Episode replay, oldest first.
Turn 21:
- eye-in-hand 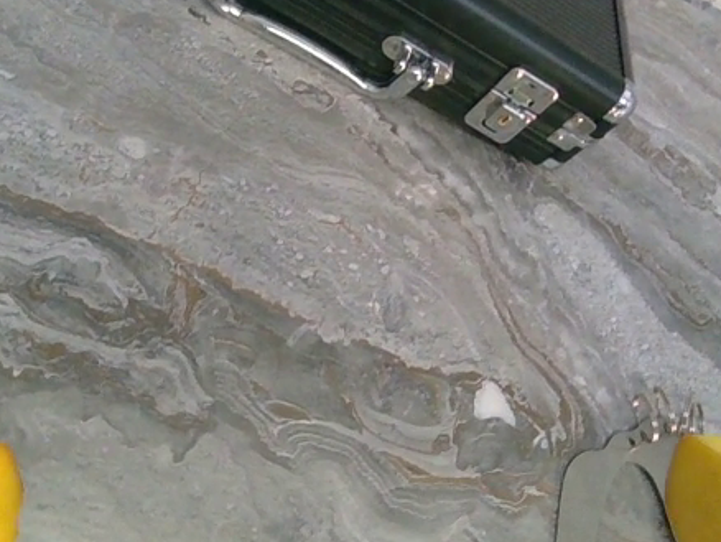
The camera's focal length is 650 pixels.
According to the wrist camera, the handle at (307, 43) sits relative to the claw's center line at 21 mm up.
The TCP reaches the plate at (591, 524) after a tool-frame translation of 106 mm right, 153 mm down and 121 mm forward.
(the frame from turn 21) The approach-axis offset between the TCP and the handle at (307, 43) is 246 mm.
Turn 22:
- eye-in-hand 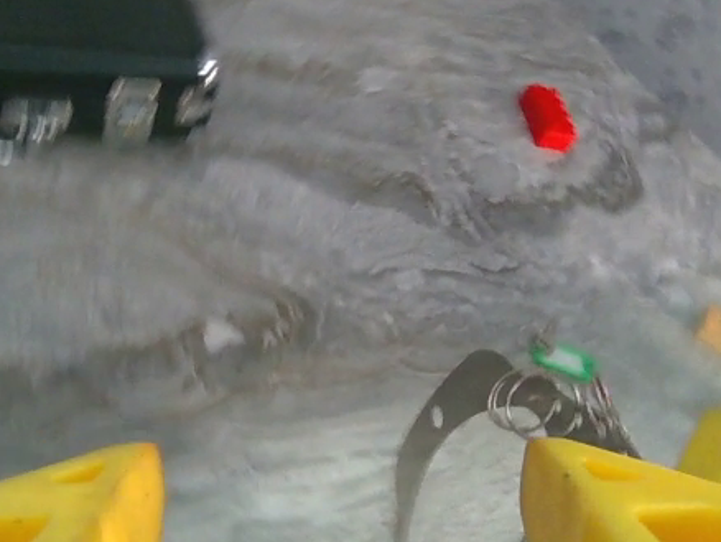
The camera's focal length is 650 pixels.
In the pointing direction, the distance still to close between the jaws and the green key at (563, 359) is 275 mm.
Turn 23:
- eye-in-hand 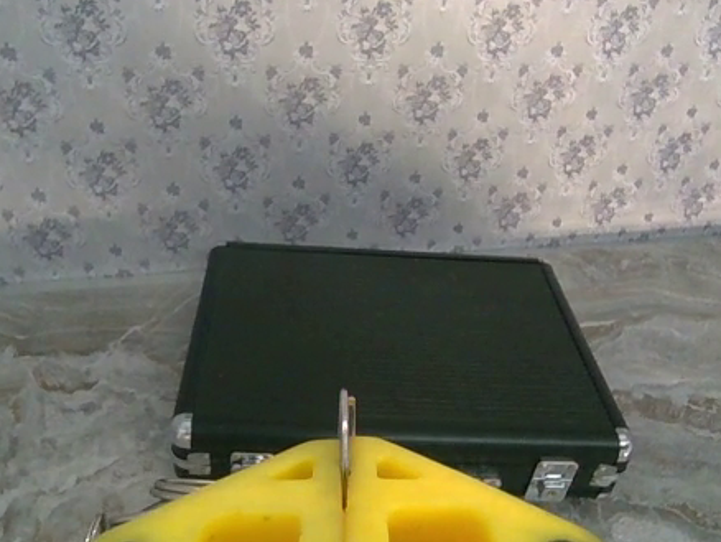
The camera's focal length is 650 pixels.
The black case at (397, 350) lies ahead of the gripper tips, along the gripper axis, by 315 mm.
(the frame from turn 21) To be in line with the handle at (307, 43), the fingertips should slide 15 mm left.
